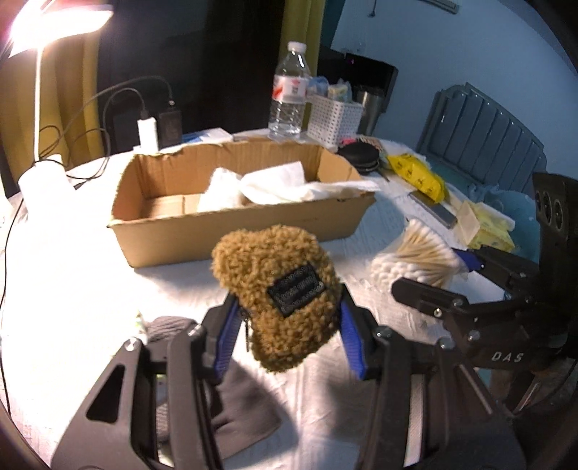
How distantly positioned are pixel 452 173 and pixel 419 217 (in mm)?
1890

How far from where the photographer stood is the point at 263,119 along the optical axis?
0.97m

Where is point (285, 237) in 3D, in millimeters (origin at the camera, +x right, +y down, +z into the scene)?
(-1, 2, 105)

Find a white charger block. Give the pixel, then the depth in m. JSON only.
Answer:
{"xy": [148, 133], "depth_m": 0.275}

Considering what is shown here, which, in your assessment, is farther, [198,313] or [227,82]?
[227,82]

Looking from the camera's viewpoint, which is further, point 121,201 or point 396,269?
point 121,201

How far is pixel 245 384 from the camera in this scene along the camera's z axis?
0.373 ft

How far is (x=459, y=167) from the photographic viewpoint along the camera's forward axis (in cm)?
158.0

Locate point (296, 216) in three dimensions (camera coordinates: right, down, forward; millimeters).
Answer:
(8, -15, 196)

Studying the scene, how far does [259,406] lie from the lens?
105 mm

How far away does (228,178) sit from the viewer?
0.24 meters

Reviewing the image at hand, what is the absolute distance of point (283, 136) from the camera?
401 millimetres

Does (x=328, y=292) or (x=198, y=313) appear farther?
(x=198, y=313)

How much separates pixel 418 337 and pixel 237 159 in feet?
0.96

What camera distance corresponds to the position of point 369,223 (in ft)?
0.97

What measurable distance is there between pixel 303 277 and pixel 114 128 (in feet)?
2.58

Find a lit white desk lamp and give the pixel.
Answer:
[39, 90]

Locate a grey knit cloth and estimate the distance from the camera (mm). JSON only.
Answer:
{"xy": [238, 401], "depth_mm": 104}

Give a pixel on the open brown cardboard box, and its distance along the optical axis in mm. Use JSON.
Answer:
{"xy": [231, 213], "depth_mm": 165}

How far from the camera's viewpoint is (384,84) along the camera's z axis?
1.35 meters

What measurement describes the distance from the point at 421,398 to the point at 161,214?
334mm
